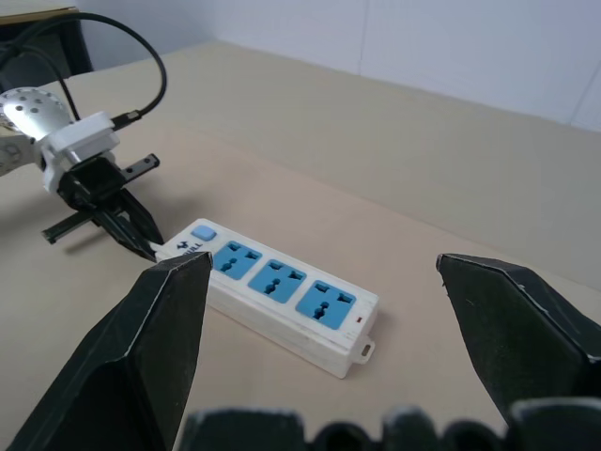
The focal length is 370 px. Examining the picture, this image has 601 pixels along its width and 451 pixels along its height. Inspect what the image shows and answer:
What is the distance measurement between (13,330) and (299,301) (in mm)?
220

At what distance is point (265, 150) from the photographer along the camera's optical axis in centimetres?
51.2

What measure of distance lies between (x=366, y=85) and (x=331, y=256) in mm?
522

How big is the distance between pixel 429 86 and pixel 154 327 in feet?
2.370

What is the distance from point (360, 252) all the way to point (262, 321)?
0.127 metres

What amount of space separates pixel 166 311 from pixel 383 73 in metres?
0.743

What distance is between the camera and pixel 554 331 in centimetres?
6.2

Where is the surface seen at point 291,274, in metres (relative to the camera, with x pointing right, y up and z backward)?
(-0.004, -0.039, -0.284)

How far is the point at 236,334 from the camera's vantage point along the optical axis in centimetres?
27.8

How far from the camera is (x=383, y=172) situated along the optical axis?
0.468m

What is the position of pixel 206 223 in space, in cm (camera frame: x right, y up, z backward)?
(-8.1, 0.1, -33.2)

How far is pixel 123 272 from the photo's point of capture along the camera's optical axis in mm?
328

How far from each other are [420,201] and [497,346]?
1.172ft

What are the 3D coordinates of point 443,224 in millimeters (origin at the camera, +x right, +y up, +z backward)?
(154, 0, -385)

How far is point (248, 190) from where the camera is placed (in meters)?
0.432

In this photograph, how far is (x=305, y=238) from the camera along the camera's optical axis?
36.6 centimetres

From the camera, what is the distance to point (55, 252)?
34.7 centimetres

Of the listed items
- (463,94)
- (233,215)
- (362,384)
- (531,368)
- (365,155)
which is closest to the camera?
(531,368)

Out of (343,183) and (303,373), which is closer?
(303,373)

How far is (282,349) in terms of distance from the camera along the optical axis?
0.880ft

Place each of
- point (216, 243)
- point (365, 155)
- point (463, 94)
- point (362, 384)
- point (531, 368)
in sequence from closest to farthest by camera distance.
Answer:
point (531, 368)
point (362, 384)
point (216, 243)
point (365, 155)
point (463, 94)

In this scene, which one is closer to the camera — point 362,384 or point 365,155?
point 362,384

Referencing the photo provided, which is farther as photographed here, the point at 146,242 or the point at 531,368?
the point at 146,242
